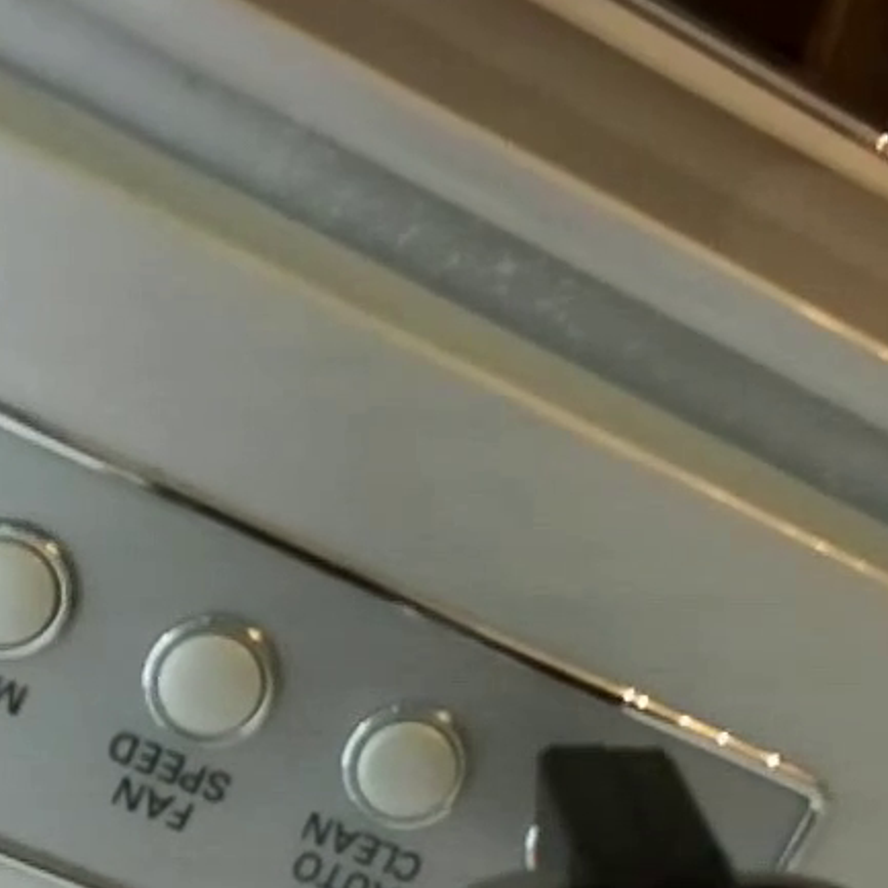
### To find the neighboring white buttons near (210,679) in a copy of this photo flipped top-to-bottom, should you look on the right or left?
left

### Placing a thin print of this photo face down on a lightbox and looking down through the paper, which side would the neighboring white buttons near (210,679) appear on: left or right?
right

